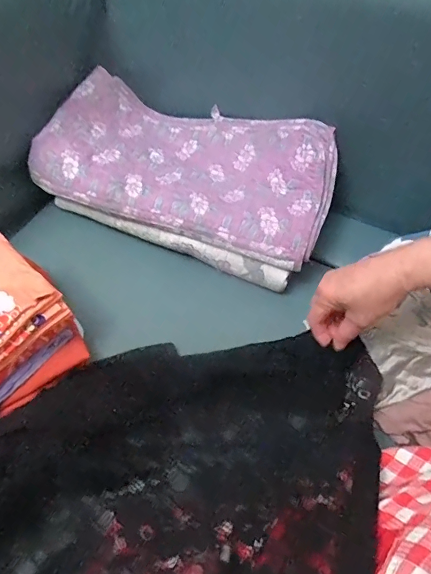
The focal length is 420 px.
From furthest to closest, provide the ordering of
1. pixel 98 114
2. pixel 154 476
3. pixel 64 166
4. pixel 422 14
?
pixel 98 114 > pixel 64 166 > pixel 422 14 > pixel 154 476

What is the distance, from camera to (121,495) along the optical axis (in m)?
0.445

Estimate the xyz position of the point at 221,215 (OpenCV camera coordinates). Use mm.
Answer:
(8, -97, 569)

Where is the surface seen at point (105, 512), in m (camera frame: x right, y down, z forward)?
(-0.113, 0.231, 0.433)

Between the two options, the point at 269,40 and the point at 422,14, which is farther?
the point at 269,40

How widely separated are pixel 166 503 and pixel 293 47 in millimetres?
634

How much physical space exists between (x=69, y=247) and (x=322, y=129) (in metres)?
0.412

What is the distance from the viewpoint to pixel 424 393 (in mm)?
481

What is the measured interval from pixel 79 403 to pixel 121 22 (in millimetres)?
567

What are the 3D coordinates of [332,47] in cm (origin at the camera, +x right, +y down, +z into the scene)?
(16.8, -34.3, 60.4)

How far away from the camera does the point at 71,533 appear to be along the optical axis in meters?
0.424

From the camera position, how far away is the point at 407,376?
1.621 ft

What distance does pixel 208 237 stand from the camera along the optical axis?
577 millimetres

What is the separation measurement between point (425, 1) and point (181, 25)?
34.2cm

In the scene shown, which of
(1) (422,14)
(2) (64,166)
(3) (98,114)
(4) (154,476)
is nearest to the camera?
(4) (154,476)

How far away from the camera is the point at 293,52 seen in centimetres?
63.5

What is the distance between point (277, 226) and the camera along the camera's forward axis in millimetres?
557

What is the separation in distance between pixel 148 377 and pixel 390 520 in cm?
30.3

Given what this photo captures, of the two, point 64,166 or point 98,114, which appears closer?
point 64,166

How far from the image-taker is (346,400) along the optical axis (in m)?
0.510

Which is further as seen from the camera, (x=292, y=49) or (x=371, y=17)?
(x=292, y=49)

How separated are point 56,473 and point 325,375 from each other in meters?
0.331

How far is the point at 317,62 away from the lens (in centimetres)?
63.6
